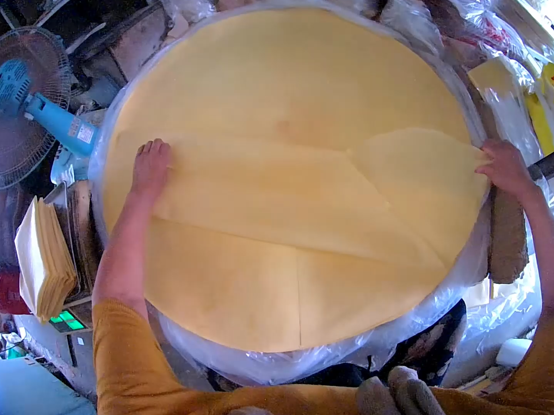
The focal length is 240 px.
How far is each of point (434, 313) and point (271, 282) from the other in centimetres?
32.8

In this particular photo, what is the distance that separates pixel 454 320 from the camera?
1.200 feet

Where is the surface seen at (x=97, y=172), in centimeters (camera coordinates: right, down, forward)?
(-41.3, -8.1, 42.3)

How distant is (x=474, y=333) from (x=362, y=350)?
0.515m

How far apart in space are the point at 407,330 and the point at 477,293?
358 millimetres

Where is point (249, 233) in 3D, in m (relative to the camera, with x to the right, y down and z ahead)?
(-0.048, 0.045, 0.416)

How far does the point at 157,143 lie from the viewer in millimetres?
399

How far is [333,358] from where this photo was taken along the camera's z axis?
14.48 inches

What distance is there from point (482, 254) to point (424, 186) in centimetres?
21.1

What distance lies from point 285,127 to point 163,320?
438 millimetres

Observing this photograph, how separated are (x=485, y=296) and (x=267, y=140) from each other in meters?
0.765

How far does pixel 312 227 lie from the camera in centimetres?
40.6

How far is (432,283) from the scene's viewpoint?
364 mm

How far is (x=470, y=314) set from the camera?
553mm

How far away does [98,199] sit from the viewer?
16.23 inches

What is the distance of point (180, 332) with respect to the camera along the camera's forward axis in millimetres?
357

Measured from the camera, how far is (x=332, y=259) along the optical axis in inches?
15.50

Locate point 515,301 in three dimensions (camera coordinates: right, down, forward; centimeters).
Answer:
(94.6, 38.0, 52.2)
